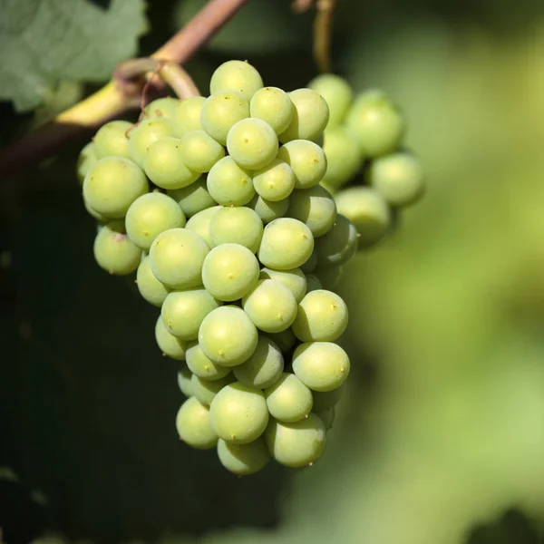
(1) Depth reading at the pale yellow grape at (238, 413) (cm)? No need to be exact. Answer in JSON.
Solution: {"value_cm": 23}
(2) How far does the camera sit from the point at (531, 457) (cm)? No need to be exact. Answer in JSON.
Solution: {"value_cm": 39}
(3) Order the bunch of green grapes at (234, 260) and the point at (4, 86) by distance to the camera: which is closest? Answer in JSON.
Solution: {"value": "bunch of green grapes at (234, 260)"}
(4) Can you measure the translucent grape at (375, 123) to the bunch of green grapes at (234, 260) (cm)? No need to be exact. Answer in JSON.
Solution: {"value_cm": 9}
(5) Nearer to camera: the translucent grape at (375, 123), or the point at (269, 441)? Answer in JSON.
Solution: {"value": "point at (269, 441)"}
